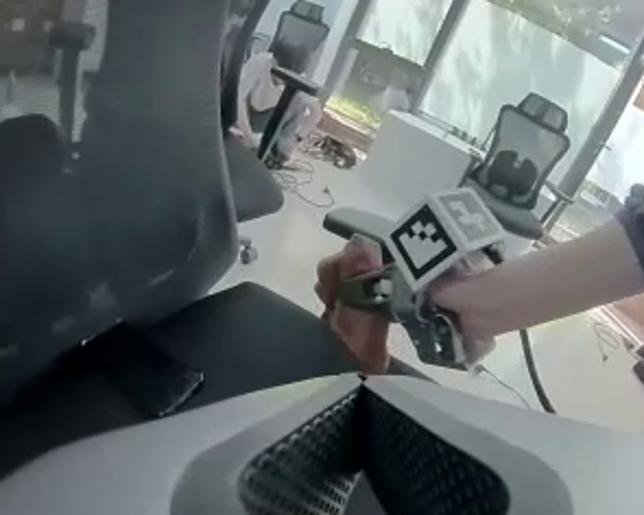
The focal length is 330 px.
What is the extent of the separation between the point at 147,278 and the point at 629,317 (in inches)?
139.11

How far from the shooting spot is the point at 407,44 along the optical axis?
2.695m

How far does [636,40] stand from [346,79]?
9.428ft

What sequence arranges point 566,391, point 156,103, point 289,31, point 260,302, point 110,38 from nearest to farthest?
point 110,38 < point 156,103 < point 260,302 < point 566,391 < point 289,31

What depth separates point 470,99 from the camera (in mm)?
2636

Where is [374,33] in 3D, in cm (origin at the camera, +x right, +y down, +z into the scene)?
(47.7, -220.9, 278.2)

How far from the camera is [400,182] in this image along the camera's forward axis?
2.534 metres

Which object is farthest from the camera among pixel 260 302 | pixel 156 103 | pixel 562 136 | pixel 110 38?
pixel 562 136

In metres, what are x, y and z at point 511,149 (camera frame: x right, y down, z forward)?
(1.270, -0.714, 1.908)

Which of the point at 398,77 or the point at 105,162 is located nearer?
the point at 105,162

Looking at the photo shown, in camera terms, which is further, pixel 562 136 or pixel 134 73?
pixel 562 136

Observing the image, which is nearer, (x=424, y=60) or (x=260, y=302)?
(x=260, y=302)

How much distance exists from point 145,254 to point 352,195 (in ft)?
6.472

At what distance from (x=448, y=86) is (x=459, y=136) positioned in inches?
19.67

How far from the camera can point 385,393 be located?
0.097 meters

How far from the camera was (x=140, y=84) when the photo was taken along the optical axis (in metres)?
0.375

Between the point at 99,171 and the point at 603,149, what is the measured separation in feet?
11.425

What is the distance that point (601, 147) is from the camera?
224.9cm

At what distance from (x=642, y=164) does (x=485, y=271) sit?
338.4 cm

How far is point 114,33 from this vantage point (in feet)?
1.066

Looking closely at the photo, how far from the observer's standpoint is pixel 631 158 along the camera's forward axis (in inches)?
83.72

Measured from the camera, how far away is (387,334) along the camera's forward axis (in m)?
0.386

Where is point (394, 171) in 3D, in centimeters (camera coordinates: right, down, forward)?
(57.5, -69.4, 253.7)
